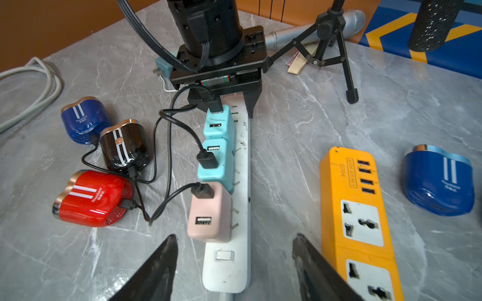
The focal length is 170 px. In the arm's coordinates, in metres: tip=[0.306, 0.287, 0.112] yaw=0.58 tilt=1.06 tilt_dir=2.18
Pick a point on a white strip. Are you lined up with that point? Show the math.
White strip: pixel (76, 186)
Spot straight below the gripper: (239, 252)
Gap right in the image ≈ -0.175 m
Gap up in the image ≈ 0.055 m
Image right, in the arm's axes = (cos(yaw), sin(yaw)) = (cos(0.58), sin(0.58)) = (0.836, 0.548)
Image up, in the arm's axes = (-sin(yaw), cos(yaw)) = (-0.548, 0.836)
Move = gap right × image right + gap up × image up = -0.175 × (0.836, 0.548) + 0.055 × (-0.548, 0.836) = (-0.176, -0.050) m
New position = tip + move = (0.306, 0.287) + (-0.176, -0.050) = (0.130, 0.237) m
Distance to move = √((-0.176)² + (-0.050)²) = 0.183 m
Lined up (within 0.02 m)? 0.183 ≥ 0.02, so no
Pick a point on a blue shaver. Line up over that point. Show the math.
Blue shaver: pixel (84, 115)
Spot straight below the gripper: (239, 252)
Gap right in the image ≈ -0.227 m
Gap up in the image ≈ 0.161 m
Image right, in the arm's axes = (cos(yaw), sin(yaw)) = (cos(0.58), sin(0.58)) = (0.836, 0.548)
Image up, in the arm's axes = (-sin(yaw), cos(yaw)) = (-0.548, 0.836)
Move = gap right × image right + gap up × image up = -0.227 × (0.836, 0.548) + 0.161 × (-0.548, 0.836) = (-0.278, 0.010) m
New position = tip + move = (0.306, 0.287) + (-0.278, 0.010) = (0.028, 0.297) m
Distance to move = √((-0.278)² + 0.010²) = 0.278 m
Lined up before moving (within 0.02 m)? 0.278 ≥ 0.02, so no
